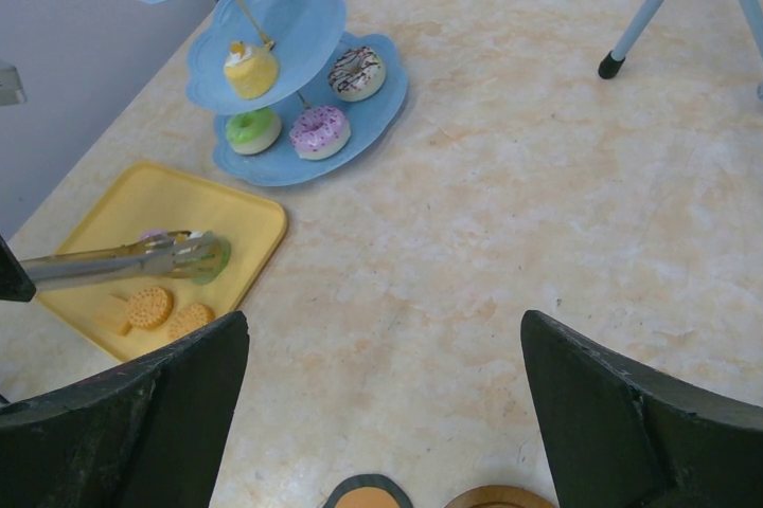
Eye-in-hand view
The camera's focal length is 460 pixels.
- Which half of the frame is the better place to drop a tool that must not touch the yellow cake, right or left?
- Right
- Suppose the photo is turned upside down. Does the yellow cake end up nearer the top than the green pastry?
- No
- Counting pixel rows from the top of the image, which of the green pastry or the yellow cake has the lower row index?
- The yellow cake
